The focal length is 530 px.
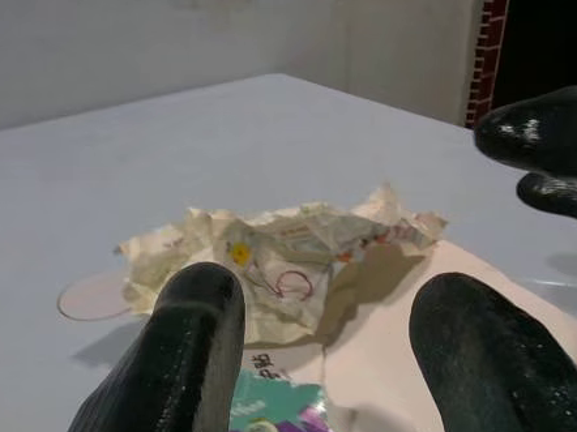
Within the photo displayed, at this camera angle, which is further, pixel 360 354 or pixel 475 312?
pixel 360 354

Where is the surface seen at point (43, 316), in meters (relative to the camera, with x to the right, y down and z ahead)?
(-0.133, 0.055, 0.287)

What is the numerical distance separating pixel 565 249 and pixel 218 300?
0.304 m

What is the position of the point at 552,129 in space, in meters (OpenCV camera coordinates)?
(0.082, -0.027, 0.166)

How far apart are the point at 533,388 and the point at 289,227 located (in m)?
0.173

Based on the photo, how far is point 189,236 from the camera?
0.853 ft

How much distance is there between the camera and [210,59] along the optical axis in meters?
0.835

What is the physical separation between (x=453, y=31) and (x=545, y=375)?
3.347 feet

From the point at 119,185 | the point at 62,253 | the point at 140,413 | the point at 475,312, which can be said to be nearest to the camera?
the point at 140,413

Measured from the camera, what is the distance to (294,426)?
0.184m

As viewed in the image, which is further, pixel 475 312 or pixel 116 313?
pixel 116 313

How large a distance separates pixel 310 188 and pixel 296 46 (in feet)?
1.669

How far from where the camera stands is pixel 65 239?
36.6cm

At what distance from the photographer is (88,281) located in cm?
31.5

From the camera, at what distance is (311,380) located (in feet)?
0.755

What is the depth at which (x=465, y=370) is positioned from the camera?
79 mm

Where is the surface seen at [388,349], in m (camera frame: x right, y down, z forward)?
(0.046, 0.062, 0.242)

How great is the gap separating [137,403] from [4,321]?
0.865 ft

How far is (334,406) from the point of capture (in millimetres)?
215

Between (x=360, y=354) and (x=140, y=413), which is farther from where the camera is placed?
(x=360, y=354)

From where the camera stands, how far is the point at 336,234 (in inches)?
9.30

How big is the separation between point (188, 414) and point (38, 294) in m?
0.280

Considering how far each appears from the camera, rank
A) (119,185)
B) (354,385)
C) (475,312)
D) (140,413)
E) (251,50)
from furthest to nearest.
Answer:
(251,50), (119,185), (354,385), (475,312), (140,413)
